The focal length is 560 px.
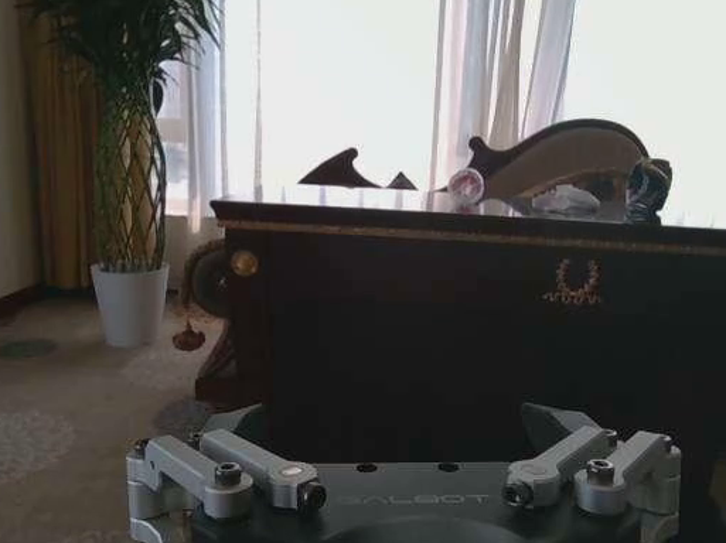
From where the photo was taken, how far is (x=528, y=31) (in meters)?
3.011

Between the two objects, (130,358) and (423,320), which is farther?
(130,358)

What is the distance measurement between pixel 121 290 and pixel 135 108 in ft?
2.535

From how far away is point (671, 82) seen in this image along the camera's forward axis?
3049 millimetres

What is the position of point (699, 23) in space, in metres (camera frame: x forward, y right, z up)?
(2.989, 1.801, 1.328)

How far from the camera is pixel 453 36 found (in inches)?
117.93

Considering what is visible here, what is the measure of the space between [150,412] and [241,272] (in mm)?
1216

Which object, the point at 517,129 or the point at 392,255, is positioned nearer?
the point at 392,255

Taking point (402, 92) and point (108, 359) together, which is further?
point (402, 92)

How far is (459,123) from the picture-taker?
3.086 m

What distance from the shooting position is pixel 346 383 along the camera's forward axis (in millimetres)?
975

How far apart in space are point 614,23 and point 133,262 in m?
2.752

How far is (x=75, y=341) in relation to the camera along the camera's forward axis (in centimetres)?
250.3

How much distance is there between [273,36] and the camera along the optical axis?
3002 mm

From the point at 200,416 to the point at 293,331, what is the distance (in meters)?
1.097

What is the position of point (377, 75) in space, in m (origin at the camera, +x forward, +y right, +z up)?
(3.040, 0.077, 1.058)

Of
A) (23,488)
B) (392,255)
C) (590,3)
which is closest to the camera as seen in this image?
(392,255)

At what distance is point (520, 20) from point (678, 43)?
87.6cm

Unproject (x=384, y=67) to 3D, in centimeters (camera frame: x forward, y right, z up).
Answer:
(303.1, 11.5, 110.1)

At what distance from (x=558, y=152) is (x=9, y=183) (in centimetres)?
268.4

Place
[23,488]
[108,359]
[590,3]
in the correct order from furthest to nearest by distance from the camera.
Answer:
[590,3]
[108,359]
[23,488]

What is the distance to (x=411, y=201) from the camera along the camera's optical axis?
1029 mm

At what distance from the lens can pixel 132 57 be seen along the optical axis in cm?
228.4
